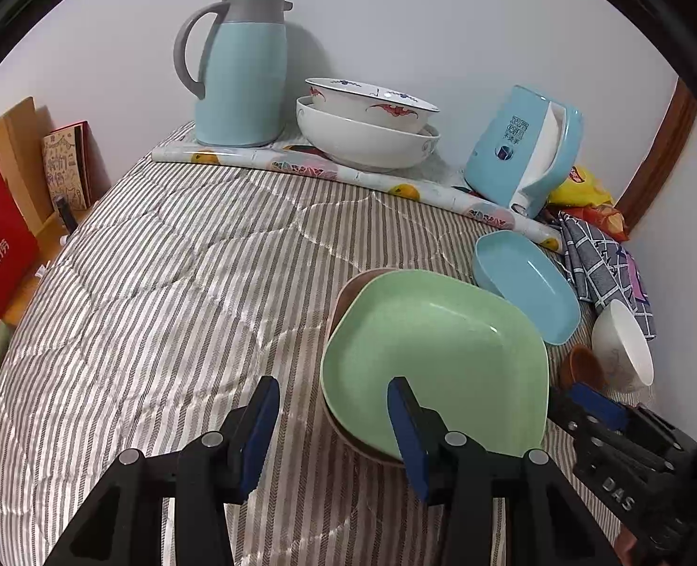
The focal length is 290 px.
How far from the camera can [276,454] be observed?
0.144m

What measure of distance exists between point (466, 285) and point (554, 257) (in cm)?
29.7

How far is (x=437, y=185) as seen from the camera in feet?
1.134

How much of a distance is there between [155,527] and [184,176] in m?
0.346

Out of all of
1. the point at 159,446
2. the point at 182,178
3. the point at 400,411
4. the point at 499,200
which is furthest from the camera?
the point at 499,200

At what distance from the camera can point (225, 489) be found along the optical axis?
0.057 meters

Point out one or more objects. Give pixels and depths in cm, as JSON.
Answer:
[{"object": "striped quilt", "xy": [173, 289], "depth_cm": 19.8}, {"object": "blue jug", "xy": [239, 76], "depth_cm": 27.2}, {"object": "brown plate", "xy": [352, 289], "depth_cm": 19.6}, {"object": "green plate", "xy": [432, 359], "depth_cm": 19.3}]

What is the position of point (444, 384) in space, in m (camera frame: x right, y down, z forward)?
(0.067, 0.068, 0.182)

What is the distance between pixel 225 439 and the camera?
70mm

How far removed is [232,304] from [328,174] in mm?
194

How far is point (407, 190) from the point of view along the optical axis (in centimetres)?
33.0

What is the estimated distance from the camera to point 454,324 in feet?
0.675

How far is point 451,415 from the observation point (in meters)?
0.169

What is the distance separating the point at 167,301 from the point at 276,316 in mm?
88

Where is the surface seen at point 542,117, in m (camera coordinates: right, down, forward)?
(0.267, -0.234, 0.285)

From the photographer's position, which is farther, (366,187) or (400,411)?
(366,187)

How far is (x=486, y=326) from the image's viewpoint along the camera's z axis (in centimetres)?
20.3

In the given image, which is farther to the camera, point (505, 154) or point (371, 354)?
point (505, 154)
